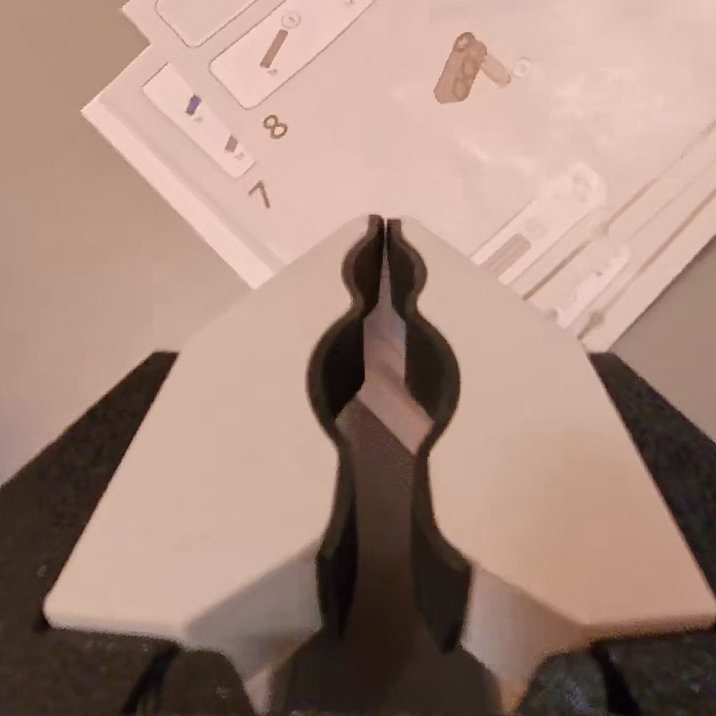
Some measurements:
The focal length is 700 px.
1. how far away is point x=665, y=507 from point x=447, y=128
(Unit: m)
0.10
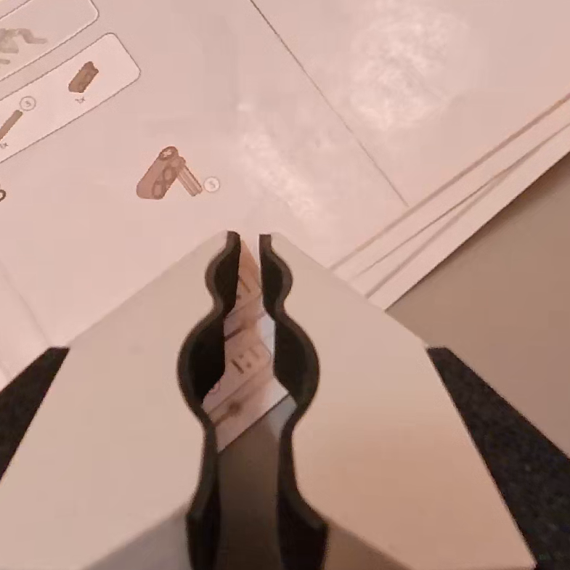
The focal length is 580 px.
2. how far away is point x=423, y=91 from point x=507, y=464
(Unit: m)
0.10
